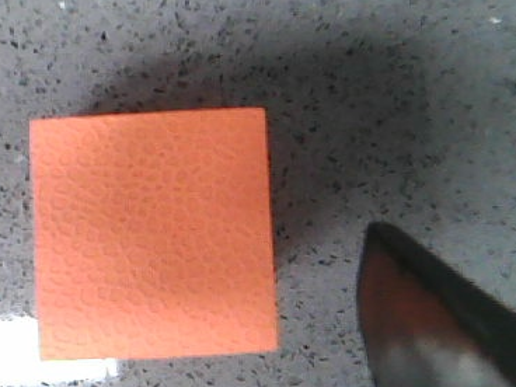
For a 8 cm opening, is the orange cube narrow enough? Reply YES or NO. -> YES
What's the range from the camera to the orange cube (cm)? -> Maybe 17.2 cm.
